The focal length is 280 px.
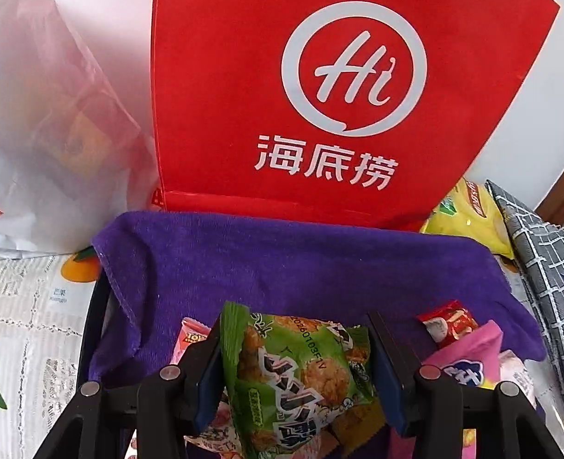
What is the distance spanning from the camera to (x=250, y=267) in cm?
20.8

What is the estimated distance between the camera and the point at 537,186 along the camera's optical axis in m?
0.382

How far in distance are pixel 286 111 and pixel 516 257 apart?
0.357 m

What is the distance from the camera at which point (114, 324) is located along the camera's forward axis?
0.150 meters

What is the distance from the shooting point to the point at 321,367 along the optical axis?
8.8cm

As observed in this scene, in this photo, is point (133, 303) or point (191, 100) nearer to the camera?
point (191, 100)

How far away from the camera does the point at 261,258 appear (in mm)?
211

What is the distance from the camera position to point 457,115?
14.8 cm

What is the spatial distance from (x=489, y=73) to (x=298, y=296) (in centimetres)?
20.8

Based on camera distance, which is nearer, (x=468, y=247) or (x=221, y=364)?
(x=221, y=364)

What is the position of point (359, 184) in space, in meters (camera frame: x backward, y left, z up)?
(-0.193, -0.054, 0.032)

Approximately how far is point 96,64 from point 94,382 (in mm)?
209

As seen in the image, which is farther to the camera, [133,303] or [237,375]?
[133,303]

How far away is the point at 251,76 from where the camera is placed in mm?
136

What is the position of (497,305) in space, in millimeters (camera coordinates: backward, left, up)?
(-197, -197, -67)

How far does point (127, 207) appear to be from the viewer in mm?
201

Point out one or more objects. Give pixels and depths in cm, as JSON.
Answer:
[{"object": "red paper bag", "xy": [327, 62], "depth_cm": 13.0}, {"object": "fuzzy purple towel", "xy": [304, 261], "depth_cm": 22.2}, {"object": "crinkly green snack packet", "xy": [299, 381], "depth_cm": 8.4}]

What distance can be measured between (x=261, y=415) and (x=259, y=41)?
162mm
